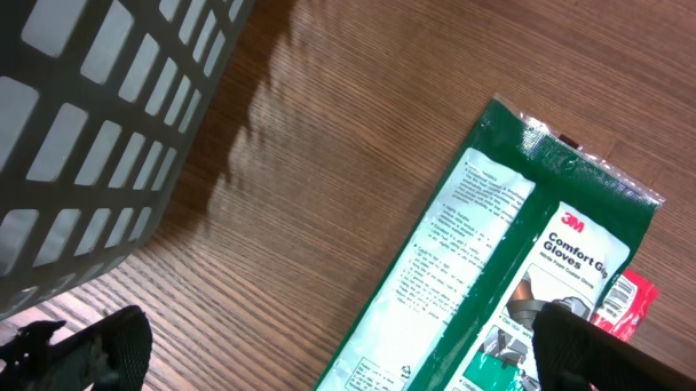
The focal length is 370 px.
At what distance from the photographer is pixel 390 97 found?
267 millimetres

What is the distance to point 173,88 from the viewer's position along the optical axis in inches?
7.11

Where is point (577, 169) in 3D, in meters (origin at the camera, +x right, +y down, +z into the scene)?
(0.161, -0.018, 0.260)

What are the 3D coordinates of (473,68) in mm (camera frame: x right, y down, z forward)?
(91, -93, 269)

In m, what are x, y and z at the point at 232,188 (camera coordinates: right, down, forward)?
(-0.081, -0.005, 0.261)

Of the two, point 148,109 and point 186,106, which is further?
point 186,106

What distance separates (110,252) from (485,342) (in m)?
0.226

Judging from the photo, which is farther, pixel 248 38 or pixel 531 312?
pixel 248 38

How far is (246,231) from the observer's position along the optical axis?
0.260 metres

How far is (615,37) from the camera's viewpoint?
0.894ft

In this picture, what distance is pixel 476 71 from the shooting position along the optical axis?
0.269 meters

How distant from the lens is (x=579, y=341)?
77 mm

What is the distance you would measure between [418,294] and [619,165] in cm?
17.4

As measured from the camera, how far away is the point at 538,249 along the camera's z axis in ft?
0.801

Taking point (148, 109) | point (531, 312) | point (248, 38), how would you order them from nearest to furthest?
point (148, 109)
point (531, 312)
point (248, 38)

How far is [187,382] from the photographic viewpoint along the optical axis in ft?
0.830

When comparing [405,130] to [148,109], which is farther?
[405,130]

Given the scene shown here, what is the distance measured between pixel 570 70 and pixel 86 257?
0.323 meters

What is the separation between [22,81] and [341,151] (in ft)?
0.608

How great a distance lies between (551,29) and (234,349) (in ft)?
1.062

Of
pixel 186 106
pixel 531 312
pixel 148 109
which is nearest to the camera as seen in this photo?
pixel 148 109

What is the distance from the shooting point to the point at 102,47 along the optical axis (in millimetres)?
121

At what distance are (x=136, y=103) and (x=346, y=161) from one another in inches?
5.53
